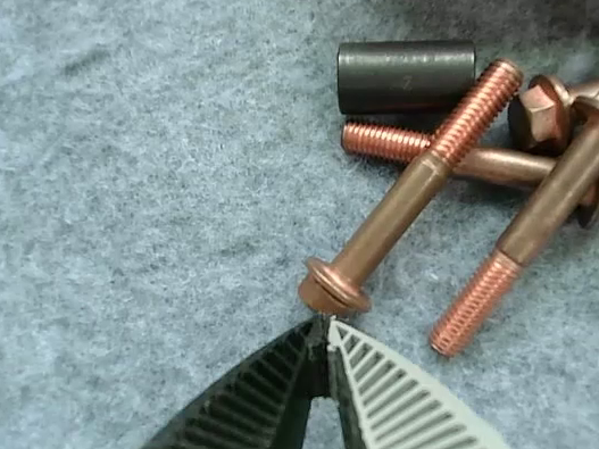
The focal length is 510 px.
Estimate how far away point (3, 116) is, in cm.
15.4
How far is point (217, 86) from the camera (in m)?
0.148
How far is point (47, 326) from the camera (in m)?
0.147
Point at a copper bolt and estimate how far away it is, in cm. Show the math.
Location: (330, 289)
Endpoints: (320, 310), (470, 88)
Size in pixels = √((470 − 320)² + (310 − 88)²) = 268 px
Real size ≈ 6.6 cm
Distance from the camera = focal length × real size ÷ size in pixels = 510 × 6.6 ÷ 268 = 12.6 cm
